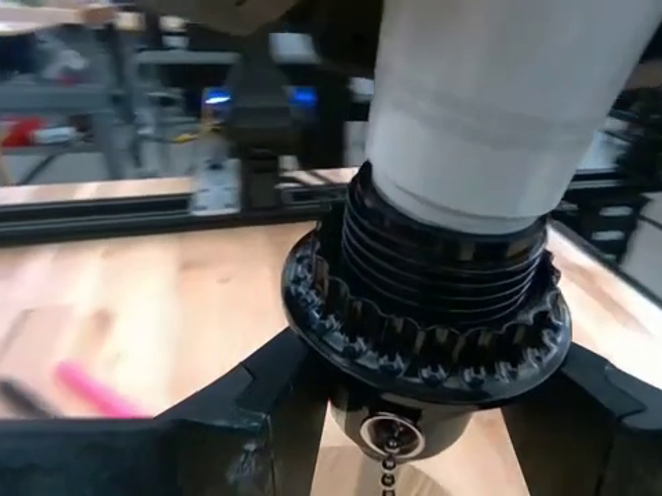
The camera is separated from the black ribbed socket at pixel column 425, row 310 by 7.0 centimeters.
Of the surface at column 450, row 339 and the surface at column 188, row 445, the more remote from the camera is the surface at column 450, row 339.
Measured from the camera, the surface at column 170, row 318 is 37.9 centimeters away.
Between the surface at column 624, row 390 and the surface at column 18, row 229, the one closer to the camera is the surface at column 624, row 390.
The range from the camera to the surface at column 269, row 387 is 6.6 centimeters.
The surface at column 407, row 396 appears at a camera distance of 6.7 centimeters.
